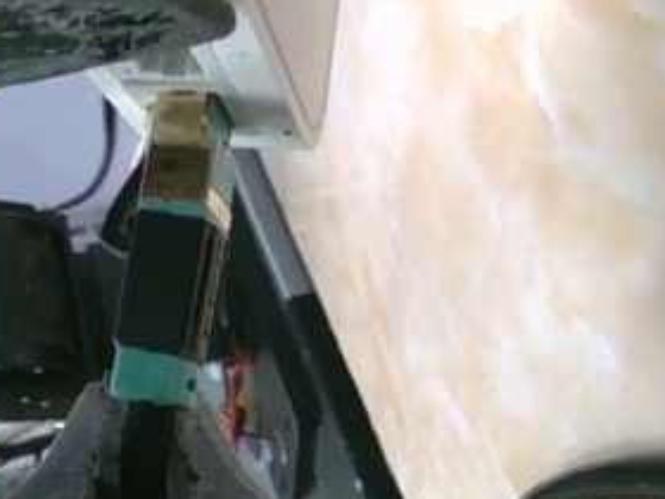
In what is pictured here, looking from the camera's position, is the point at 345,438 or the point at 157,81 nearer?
the point at 157,81

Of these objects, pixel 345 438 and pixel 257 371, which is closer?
pixel 345 438

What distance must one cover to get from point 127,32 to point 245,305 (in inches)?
12.91

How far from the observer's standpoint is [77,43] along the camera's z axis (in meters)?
0.09

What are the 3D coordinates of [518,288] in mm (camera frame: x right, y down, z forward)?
(35, 8, 204)

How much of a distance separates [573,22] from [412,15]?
0.07 m

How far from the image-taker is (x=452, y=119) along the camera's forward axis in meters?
0.22

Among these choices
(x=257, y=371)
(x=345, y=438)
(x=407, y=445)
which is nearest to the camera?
(x=407, y=445)

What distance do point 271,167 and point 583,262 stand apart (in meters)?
0.22

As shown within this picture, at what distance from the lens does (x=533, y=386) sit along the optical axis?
0.21 metres

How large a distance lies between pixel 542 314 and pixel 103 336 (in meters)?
0.26

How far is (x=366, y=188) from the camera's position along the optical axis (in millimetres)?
281

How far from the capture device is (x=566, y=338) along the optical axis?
18.9 cm

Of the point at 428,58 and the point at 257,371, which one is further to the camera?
the point at 257,371

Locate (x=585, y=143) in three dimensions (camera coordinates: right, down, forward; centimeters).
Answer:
(3.9, -1.7, 17.0)

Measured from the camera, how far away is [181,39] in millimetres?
93

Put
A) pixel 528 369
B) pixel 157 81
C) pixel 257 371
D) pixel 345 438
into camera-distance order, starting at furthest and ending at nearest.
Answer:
1. pixel 257 371
2. pixel 345 438
3. pixel 528 369
4. pixel 157 81

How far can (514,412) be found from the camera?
216mm

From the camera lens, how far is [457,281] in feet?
0.76

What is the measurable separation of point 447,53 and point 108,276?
240mm

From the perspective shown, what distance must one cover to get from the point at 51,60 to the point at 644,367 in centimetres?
10.8

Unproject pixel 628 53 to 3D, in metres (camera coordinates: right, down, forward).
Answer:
(0.041, -0.028, 0.154)

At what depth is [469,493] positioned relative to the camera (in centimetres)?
25.1
